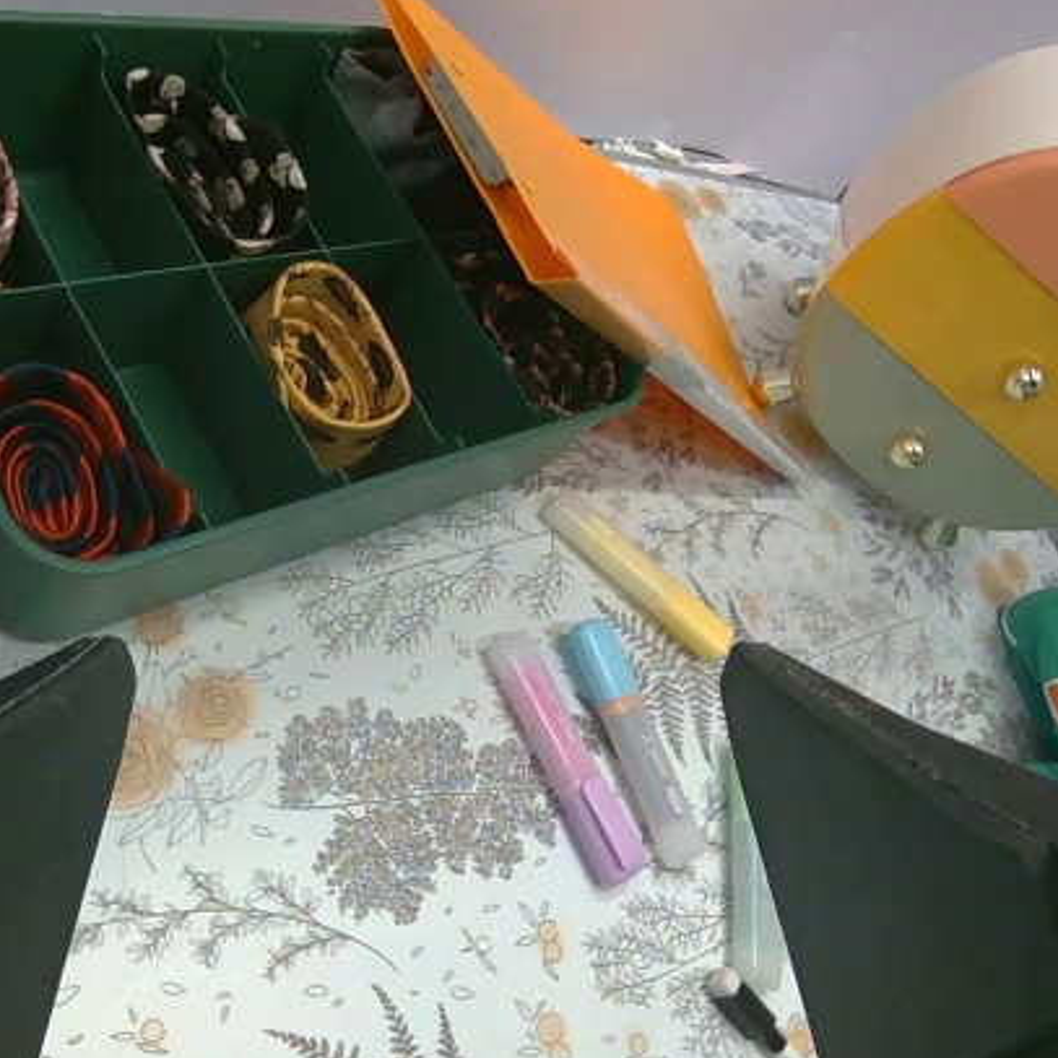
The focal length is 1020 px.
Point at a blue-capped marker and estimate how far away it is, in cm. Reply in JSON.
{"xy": [596, 648], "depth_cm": 47.9}
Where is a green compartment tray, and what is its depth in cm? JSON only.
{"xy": [128, 295], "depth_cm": 39.5}
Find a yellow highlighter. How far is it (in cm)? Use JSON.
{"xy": [643, 580], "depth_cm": 52.0}
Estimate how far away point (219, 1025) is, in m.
0.343
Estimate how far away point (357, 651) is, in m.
0.437
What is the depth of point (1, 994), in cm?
10.7
